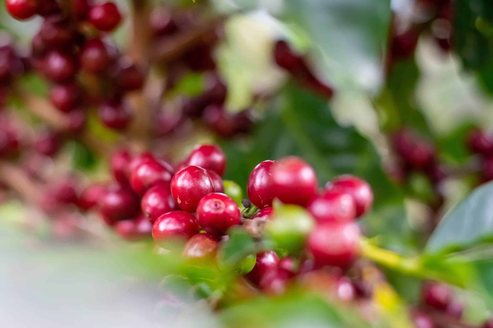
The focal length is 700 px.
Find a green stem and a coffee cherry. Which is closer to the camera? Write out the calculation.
Green stem: at (404, 263), depth ≈ 22.2 cm
Coffee cherry: at (334, 244), depth ≈ 19.2 cm
Comparison: 19.2 < 22.2
Closer: coffee cherry
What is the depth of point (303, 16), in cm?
30.1
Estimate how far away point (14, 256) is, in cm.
17.2
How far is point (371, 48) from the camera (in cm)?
29.6
